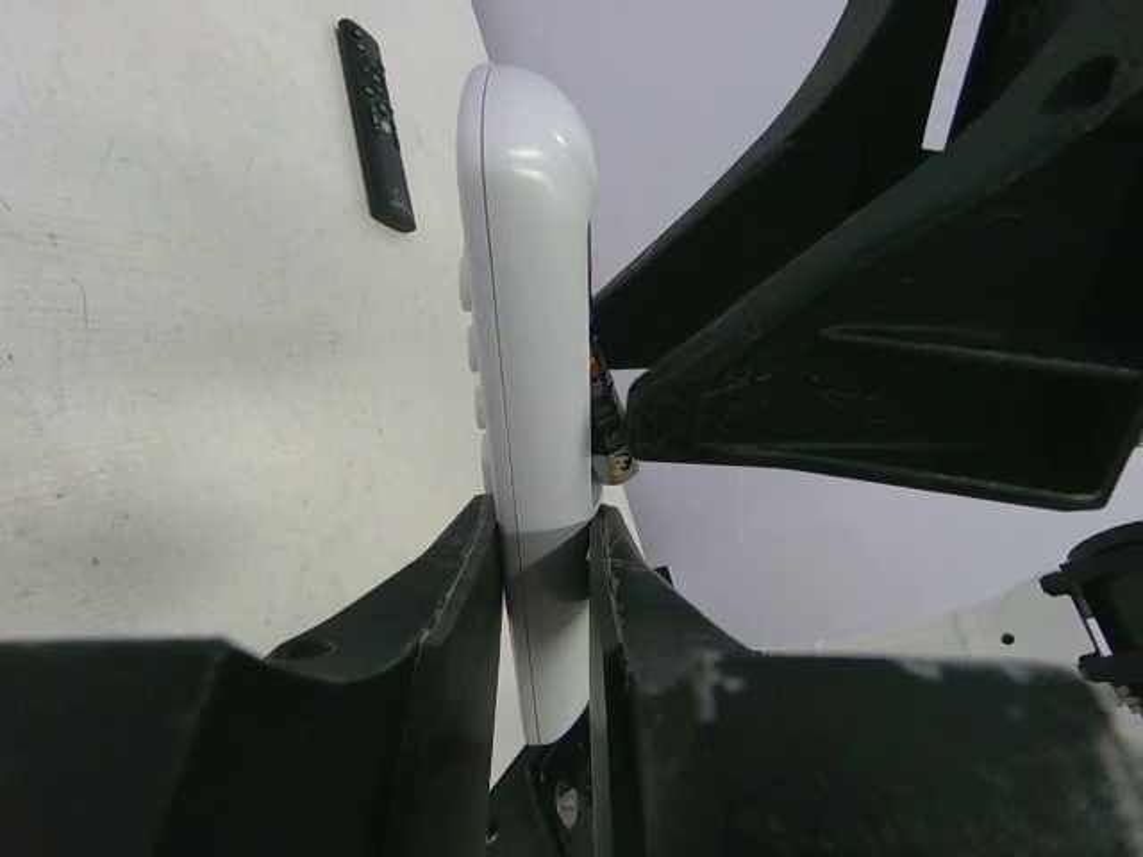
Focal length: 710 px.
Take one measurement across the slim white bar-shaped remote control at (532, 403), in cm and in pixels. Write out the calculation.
Physical size ≈ 1.8 cm
Edge pixels: (479, 404), (589, 403)
Size in the image = √((589 - 479)² + (404 - 403)²) = 110 px
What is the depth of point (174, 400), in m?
0.29
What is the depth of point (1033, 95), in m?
0.10
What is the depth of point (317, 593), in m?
0.33
